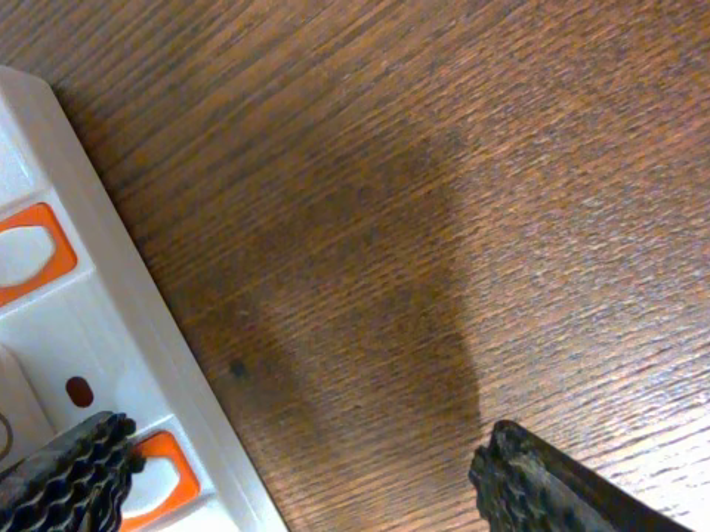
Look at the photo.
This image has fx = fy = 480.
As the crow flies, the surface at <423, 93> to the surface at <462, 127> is 1 cm.
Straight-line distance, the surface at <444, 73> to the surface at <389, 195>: 3 cm.
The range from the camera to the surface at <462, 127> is 10 cm.
